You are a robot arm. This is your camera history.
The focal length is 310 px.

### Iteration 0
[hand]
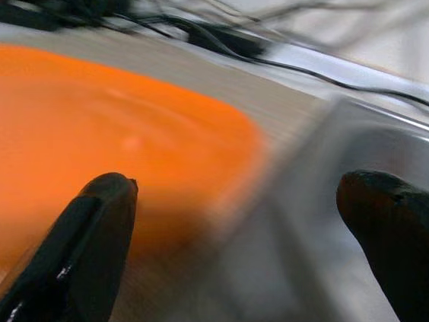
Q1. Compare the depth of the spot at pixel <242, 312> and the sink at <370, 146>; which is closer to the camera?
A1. The spot at pixel <242, 312>

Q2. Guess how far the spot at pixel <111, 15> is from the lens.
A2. Roughly 477 mm


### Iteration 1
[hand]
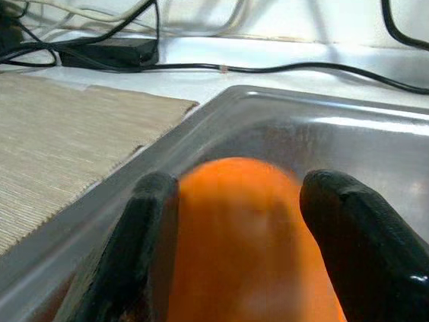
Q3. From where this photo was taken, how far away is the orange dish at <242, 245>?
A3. Roughly 105 mm

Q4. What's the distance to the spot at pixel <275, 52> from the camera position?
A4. Roughly 354 mm

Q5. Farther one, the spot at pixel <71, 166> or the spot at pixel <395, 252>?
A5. The spot at pixel <71, 166>

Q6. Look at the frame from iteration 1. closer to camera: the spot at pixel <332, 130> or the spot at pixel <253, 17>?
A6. The spot at pixel <332, 130>

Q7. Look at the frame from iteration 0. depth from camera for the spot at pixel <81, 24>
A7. Roughly 445 mm

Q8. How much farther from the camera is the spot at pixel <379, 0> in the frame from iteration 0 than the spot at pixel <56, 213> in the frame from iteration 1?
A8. 253 mm

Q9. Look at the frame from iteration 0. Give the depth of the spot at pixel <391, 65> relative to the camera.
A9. Roughly 437 mm

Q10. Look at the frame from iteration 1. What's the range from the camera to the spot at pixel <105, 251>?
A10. Roughly 61 mm

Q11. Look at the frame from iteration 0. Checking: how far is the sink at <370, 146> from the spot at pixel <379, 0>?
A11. Roughly 215 mm

